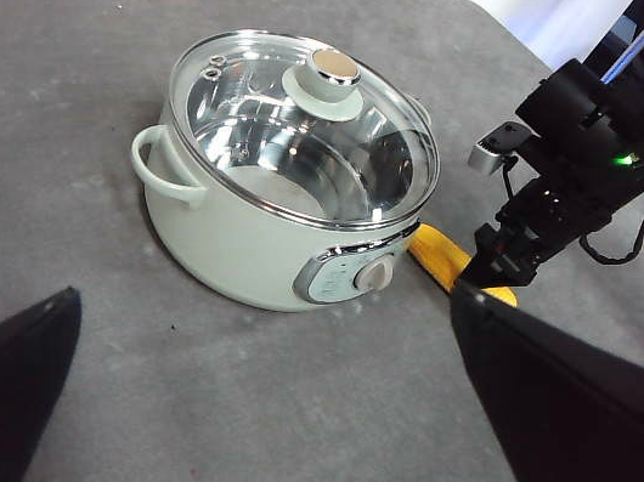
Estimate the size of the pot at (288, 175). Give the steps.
Actual span ≈ 21.9 cm
Edge pixels: (162, 112), (410, 236)
Span in the image = sqrt((410 - 162)^2 + (236 - 112)^2) = 277 px
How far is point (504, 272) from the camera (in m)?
0.492
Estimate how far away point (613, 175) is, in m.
0.407
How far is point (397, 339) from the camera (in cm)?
51.0
